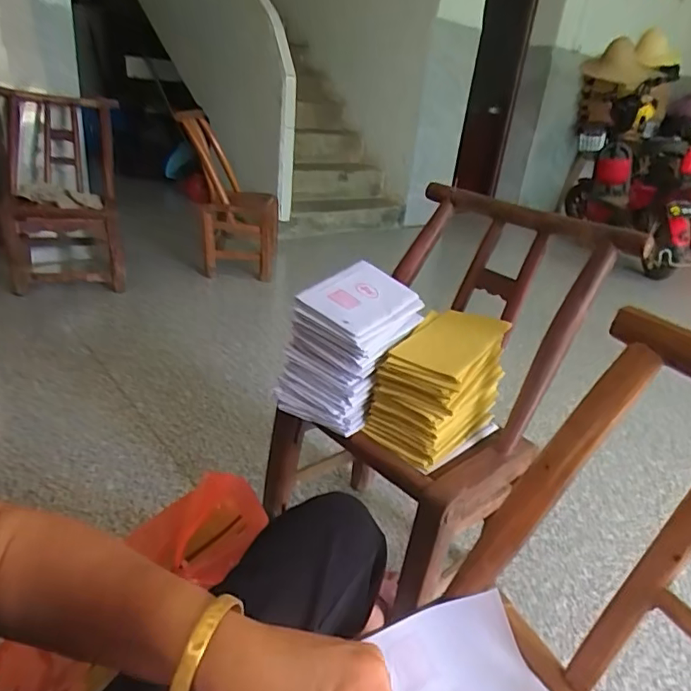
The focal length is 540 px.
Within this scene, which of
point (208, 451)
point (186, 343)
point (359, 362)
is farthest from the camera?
point (186, 343)

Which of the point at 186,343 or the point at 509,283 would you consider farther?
the point at 186,343

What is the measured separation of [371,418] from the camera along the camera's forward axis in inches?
34.36

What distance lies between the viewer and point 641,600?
47.4 centimetres

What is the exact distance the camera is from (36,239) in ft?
7.108

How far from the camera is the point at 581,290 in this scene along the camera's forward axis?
82.5 cm

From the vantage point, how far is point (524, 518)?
0.528m

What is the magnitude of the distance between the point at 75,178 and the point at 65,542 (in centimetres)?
203.4

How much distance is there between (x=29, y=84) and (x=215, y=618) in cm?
260.1

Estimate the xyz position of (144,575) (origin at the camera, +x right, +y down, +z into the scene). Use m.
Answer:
(-0.108, 0.124, 0.288)

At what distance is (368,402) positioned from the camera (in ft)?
2.885

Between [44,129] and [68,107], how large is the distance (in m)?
0.136

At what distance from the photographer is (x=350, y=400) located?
0.841m

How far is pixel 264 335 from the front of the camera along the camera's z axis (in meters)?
1.866

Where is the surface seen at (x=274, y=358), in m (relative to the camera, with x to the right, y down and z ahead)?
(-0.230, 0.042, 1.735)

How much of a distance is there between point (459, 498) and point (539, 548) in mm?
473

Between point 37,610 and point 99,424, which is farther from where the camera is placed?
point 99,424

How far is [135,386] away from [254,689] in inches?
54.02

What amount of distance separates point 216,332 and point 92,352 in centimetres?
38.6

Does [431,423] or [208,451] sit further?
[208,451]

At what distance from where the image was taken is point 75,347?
65.13 inches

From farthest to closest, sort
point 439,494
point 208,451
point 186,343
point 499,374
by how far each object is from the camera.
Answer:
point 186,343 > point 208,451 > point 499,374 > point 439,494

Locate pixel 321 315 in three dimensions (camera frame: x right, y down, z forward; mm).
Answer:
(-36, -45, 809)
